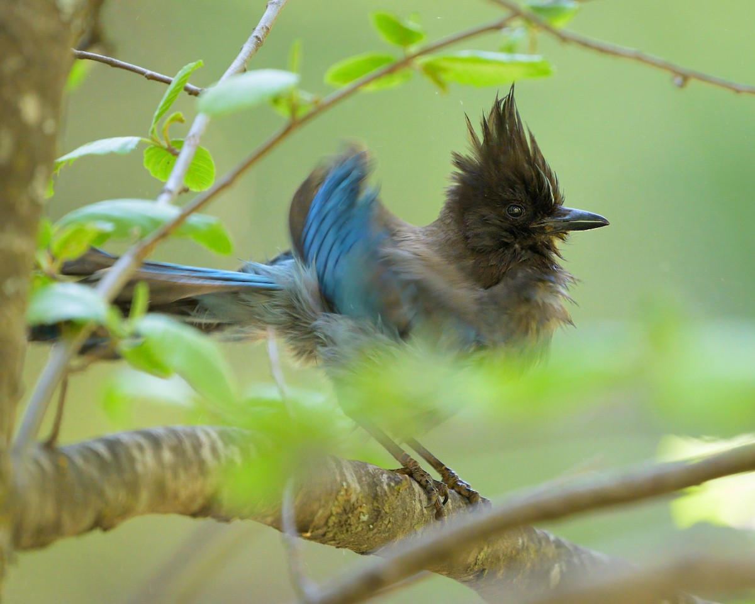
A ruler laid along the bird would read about 10.6 in.
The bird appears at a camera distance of 22.1 in.
